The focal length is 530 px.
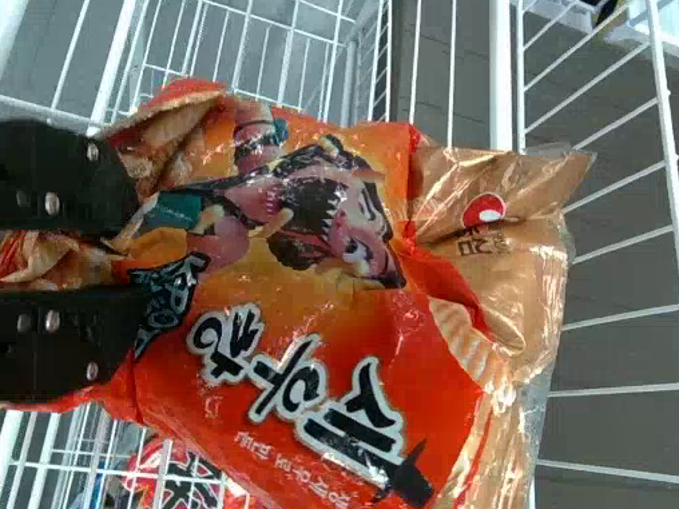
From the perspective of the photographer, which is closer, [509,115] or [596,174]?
[509,115]

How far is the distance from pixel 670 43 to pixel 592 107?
0.770 m

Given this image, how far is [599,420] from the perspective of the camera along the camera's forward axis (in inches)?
19.06

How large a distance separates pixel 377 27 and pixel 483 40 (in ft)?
0.399

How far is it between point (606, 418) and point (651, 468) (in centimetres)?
6.2

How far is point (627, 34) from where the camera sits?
1152mm

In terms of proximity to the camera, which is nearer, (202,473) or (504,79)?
(504,79)

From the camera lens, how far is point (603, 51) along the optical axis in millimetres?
638

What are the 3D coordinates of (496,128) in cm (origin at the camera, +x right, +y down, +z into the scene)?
(8.6, -6.9, 29.4)

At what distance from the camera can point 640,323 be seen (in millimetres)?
533

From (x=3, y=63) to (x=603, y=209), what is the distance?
545 millimetres

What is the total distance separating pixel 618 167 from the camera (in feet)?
1.934

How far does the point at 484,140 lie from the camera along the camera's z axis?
0.545 metres

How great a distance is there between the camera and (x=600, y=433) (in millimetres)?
481

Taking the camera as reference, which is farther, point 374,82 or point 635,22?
point 635,22

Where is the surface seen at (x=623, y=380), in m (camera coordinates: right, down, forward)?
(0.269, 0.120, 0.506)

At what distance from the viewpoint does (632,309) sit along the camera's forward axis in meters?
0.536

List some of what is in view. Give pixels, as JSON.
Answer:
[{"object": "bag", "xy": [314, 263]}]
